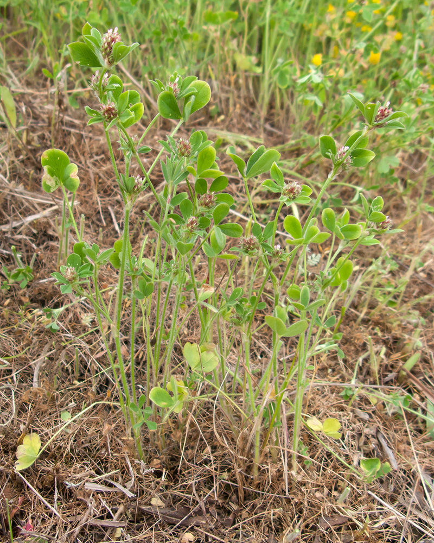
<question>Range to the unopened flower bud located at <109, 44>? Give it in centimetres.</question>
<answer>It's 22 centimetres away.</answer>
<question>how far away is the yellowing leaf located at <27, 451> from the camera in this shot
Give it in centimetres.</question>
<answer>29 centimetres.</answer>
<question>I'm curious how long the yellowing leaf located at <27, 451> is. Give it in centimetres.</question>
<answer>My estimate is 2 centimetres.</answer>
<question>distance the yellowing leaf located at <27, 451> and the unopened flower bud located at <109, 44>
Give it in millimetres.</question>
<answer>My estimate is 207 millimetres.</answer>
